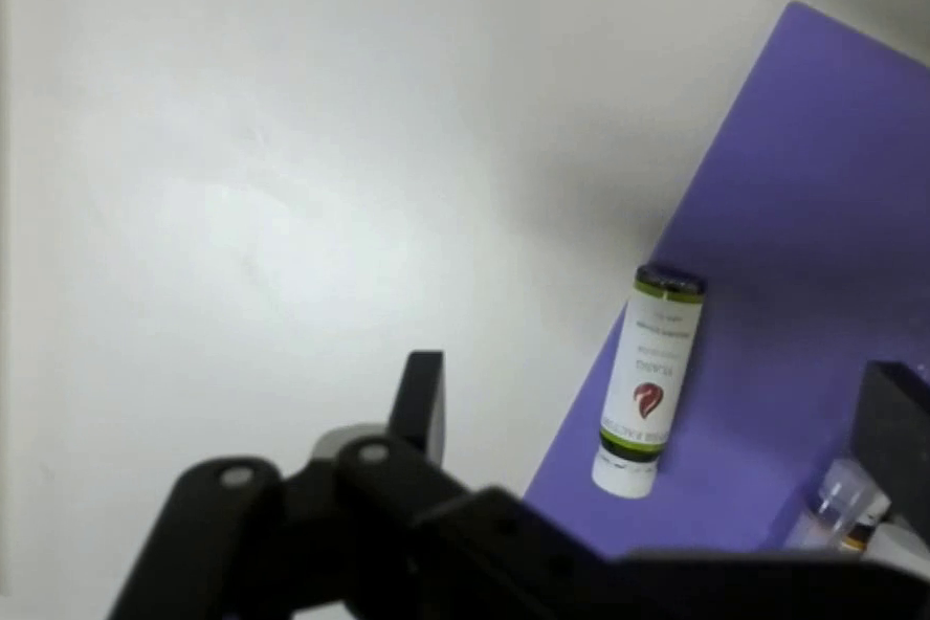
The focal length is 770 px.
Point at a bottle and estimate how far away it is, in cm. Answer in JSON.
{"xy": [645, 376], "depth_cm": 25.4}
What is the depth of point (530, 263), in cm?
27.4
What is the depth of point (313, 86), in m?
0.27
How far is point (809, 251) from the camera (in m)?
0.27
